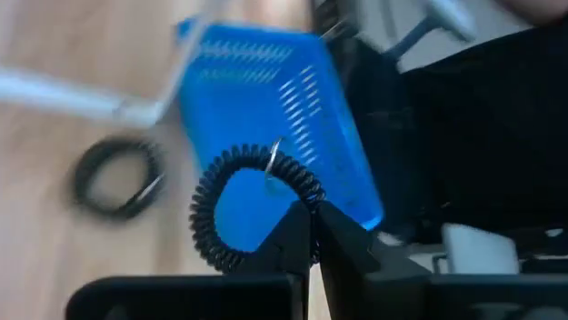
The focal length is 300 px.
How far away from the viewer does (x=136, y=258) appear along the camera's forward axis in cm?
17.4

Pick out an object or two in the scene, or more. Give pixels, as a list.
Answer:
- black coiled ring (254,207)

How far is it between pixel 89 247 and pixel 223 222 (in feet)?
0.26

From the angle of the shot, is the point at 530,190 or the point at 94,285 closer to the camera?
the point at 94,285

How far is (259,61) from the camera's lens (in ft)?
0.78

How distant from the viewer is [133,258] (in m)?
0.17

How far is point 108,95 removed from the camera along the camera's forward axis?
19.5cm

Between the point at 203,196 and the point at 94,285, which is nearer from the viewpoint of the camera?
the point at 94,285

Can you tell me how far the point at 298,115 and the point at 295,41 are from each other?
61 mm

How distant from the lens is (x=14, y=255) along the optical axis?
146 millimetres

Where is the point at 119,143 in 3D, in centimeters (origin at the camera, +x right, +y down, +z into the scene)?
(-10.6, -1.1, 19.0)

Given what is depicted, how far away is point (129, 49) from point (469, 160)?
2.045 ft

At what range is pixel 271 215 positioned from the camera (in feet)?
0.76

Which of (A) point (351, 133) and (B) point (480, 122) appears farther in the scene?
(B) point (480, 122)

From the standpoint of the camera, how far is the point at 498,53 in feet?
1.93

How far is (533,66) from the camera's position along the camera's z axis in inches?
20.58

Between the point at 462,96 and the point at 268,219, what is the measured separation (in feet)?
1.90

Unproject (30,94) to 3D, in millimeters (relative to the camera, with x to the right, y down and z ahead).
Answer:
(-147, -38, 171)
